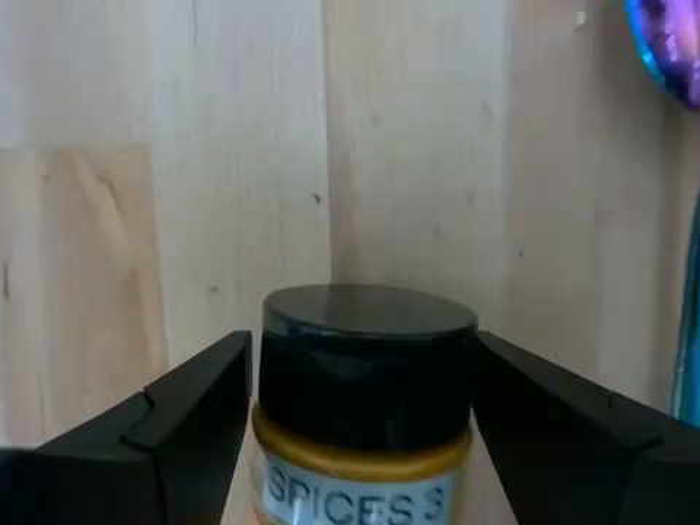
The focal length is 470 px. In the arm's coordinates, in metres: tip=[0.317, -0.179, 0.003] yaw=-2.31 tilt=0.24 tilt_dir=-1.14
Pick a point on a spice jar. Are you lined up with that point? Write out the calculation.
Spice jar: pixel (362, 401)
Spot straight below the gripper: (362, 349)
Offset right in the image ≈ -0.006 m
Offset up in the image ≈ -0.001 m
Image right, in the arm's axes = (cos(yaw), sin(yaw)) = (cos(-2.31), sin(-2.31)) = (-0.674, -0.739)
Image up, in the arm's axes = (-sin(yaw), cos(yaw)) = (0.739, -0.674)
Move = offset right * image right + offset up * image up = -0.006 * (-0.674, -0.739) + (-0.001) * (0.739, -0.674) = (0.003, 0.005) m
Goal = tip + move = (0.317, -0.179) + (0.003, 0.005) = (0.320, -0.174) m
Length of the move = sqrt(0.003^2 + 0.005^2) = 0.006 m
Lined up (within 0.02 m)? 0.006 < 0.02, so yes
